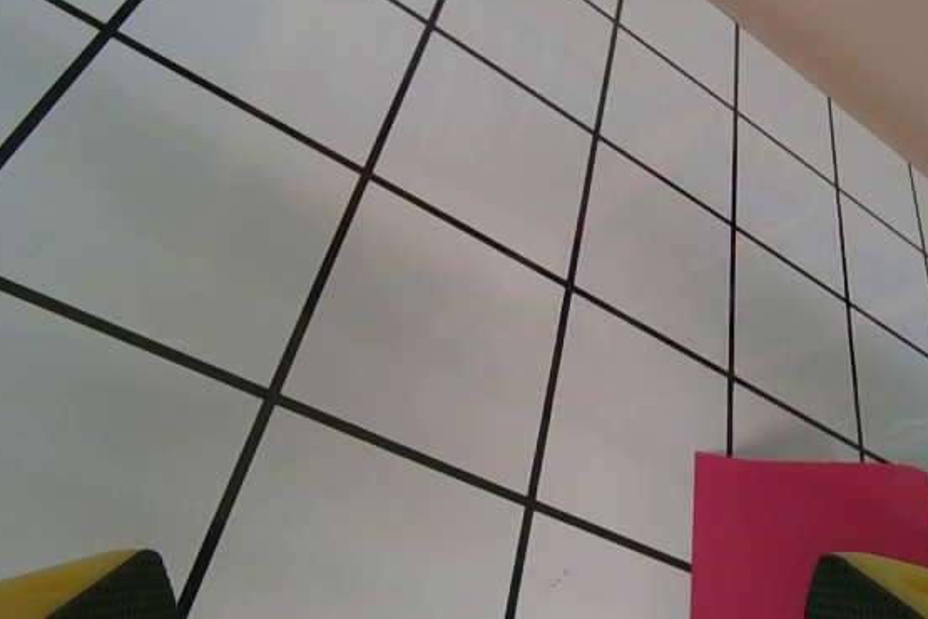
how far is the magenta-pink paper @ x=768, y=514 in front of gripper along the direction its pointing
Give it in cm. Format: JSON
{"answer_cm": 14.9}
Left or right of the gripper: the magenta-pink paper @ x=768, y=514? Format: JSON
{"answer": "right"}
